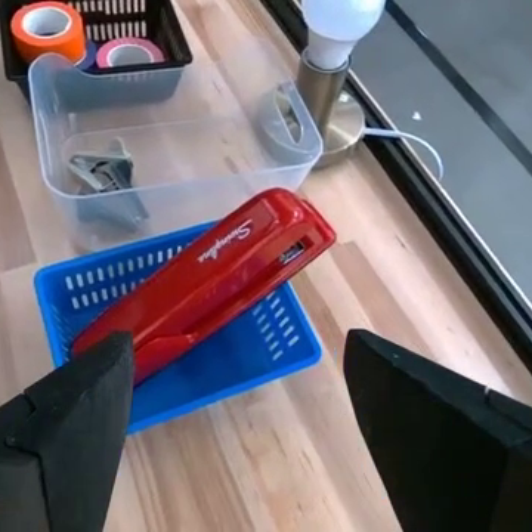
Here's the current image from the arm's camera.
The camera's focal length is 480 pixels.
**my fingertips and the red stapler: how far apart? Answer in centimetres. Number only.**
15.0

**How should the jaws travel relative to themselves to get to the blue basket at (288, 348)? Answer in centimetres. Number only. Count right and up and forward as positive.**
4.4, -10.3, 17.5

